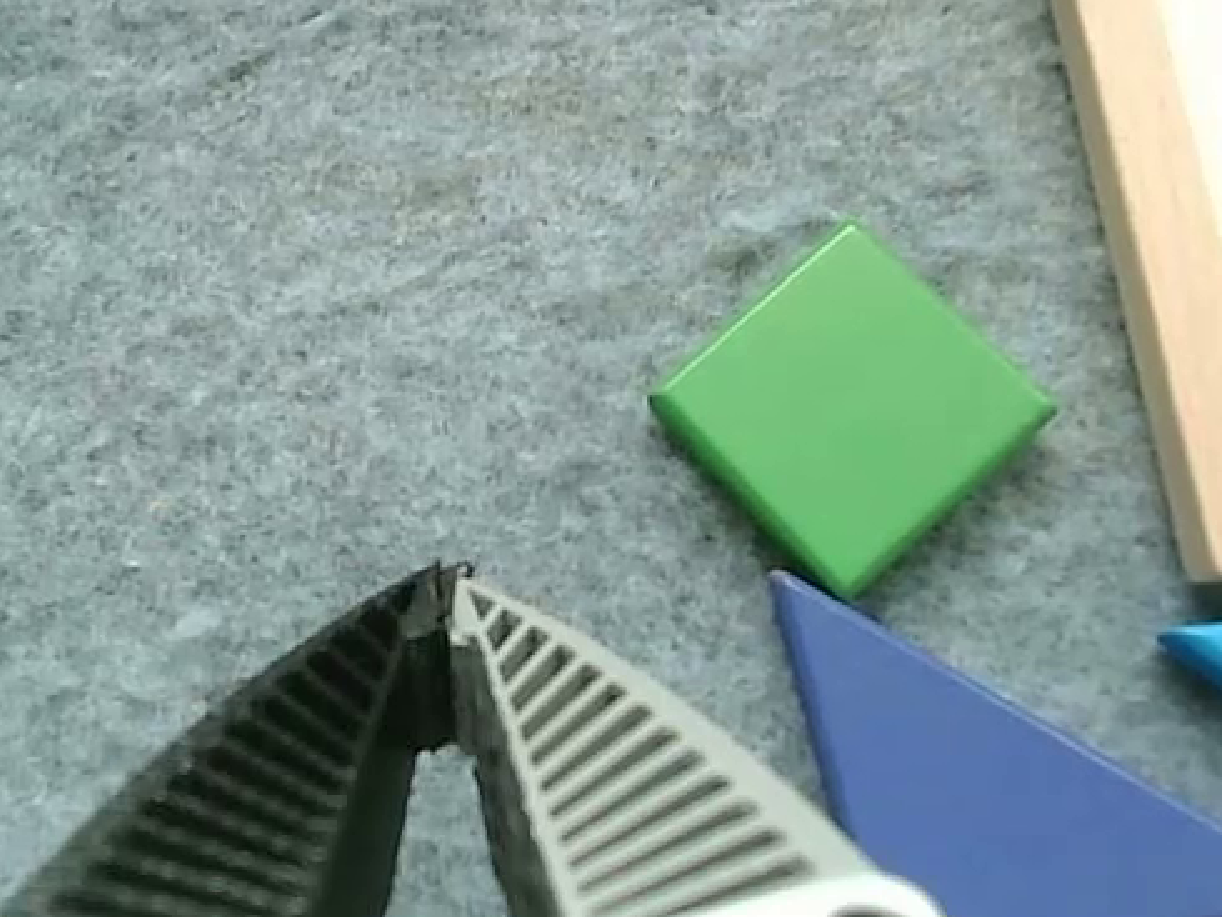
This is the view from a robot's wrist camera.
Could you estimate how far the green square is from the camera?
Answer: 5 inches
